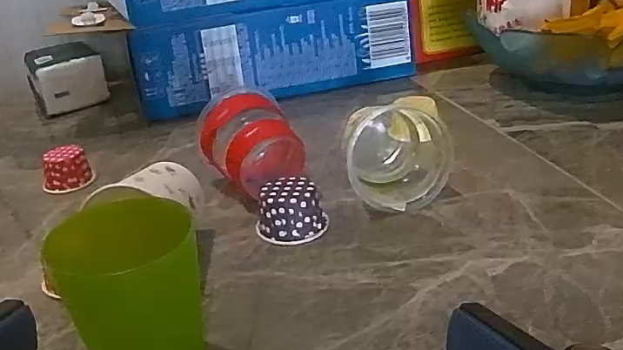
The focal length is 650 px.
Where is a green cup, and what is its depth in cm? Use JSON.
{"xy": [151, 265], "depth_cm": 27.5}
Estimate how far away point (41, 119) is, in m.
0.78
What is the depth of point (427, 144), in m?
0.44
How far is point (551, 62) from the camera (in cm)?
54.4
